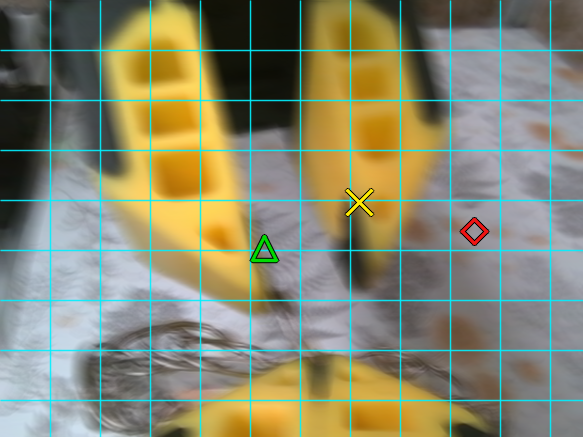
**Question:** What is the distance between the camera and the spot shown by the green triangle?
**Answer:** 34.9 cm

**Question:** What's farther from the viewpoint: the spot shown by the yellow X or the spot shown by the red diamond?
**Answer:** the spot shown by the red diamond

